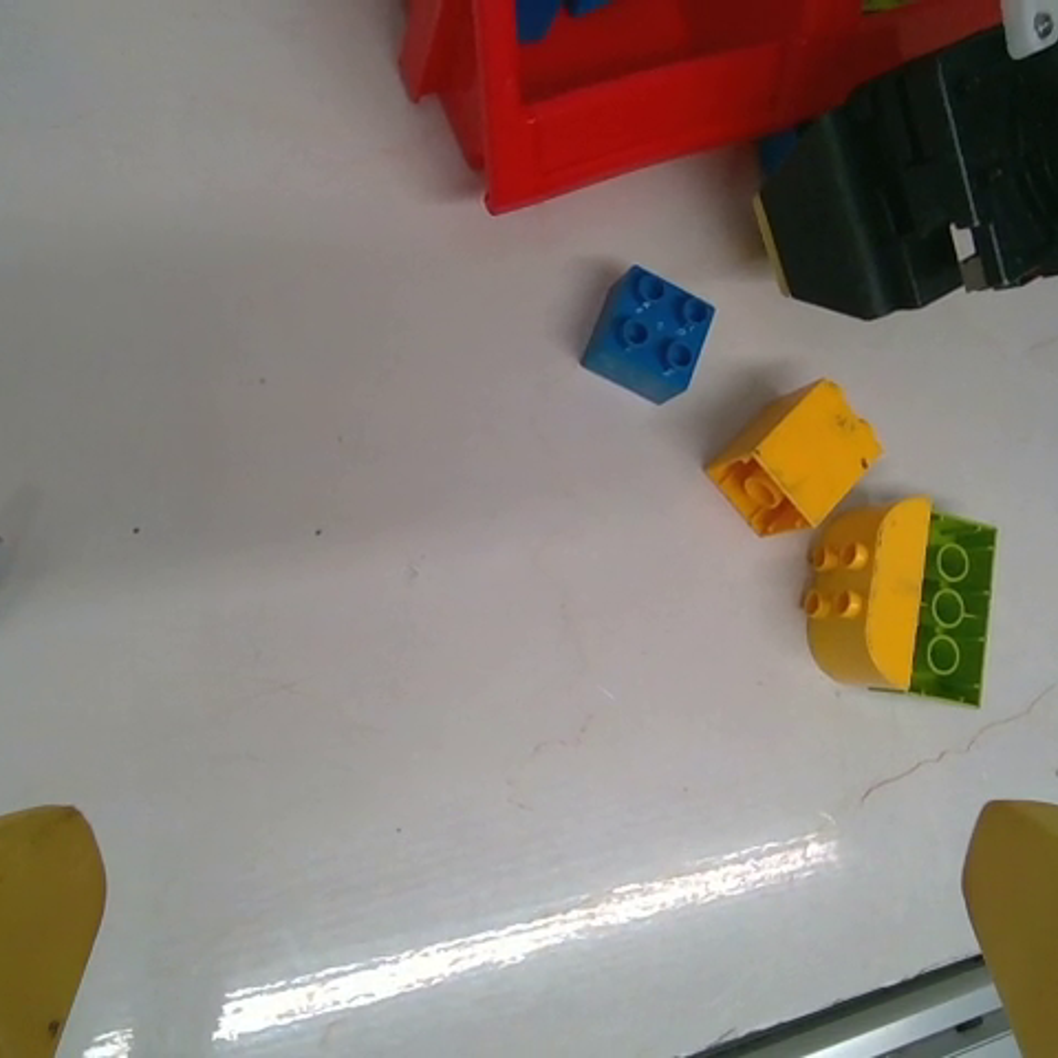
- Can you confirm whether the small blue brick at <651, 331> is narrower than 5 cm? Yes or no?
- Yes
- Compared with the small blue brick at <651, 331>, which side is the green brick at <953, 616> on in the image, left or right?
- Right
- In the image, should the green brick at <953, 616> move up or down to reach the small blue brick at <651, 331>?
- Up
